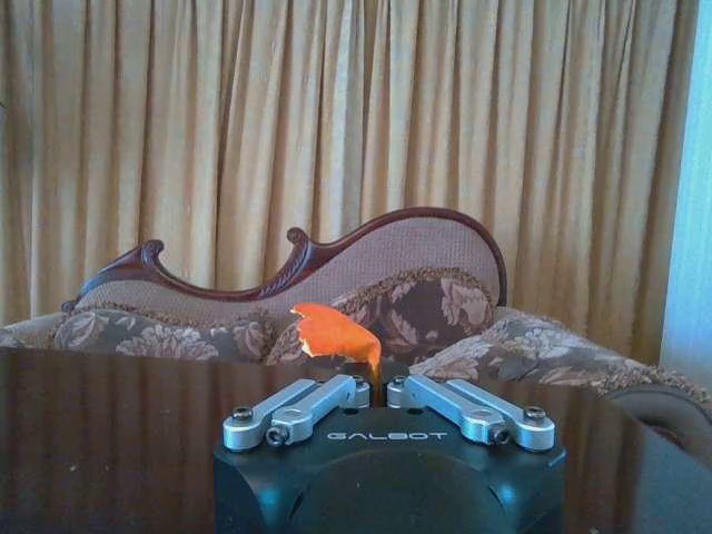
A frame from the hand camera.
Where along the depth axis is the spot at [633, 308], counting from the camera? That's 221.7 centimetres.
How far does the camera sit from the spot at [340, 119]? The spot at [340, 119] sits about 212.5 centimetres away.
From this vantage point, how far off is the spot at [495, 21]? Estimated at 212.9 centimetres.
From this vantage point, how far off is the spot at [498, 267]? 165.4 centimetres.
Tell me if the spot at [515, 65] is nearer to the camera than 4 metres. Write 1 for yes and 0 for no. 1
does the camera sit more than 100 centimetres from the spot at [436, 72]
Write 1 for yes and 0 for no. 1
